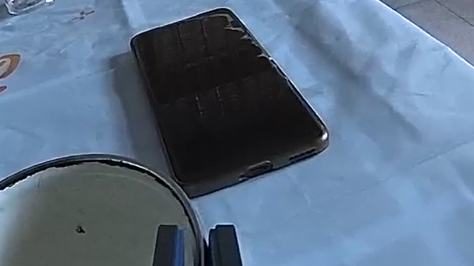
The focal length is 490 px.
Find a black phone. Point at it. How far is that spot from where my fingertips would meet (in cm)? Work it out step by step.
Where the fingertips would meet: pixel (191, 247), depth ≈ 12.9 cm
Black phone: pixel (233, 117), depth ≈ 24.3 cm
Ahead = object depth - fingertip depth = 24.3 - 12.9 = 11.4 cm
Right of the fingertips ≈ 2.2 cm
Down from the fingertips ≈ -3.5 cm
Distance = √(ahead² + right² + down²) = √(11.4² + 2.2² + (-3.5)²) = 12.1 cm
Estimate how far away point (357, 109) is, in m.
0.23
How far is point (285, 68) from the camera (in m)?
0.28
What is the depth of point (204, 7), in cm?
37.0
